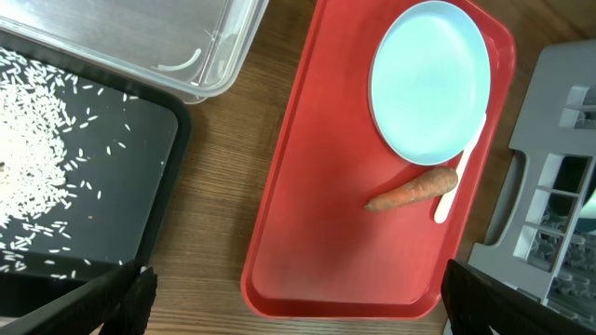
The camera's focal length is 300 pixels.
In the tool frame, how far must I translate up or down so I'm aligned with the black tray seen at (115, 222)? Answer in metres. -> down by 0.083
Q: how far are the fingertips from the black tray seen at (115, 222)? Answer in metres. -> 0.225
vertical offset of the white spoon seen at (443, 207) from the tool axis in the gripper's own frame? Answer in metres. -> down by 0.152
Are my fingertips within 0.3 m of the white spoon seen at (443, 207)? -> No
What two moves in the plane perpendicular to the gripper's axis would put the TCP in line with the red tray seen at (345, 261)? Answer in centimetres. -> right by 5.6 / down by 18.7
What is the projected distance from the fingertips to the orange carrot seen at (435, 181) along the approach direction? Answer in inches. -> 9.6
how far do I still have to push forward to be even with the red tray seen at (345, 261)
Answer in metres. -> 0.205
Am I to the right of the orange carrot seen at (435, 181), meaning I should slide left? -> No
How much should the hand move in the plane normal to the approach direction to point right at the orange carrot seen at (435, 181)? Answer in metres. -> right by 0.162 / down by 0.099
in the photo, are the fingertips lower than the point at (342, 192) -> Yes
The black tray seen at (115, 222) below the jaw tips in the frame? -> No
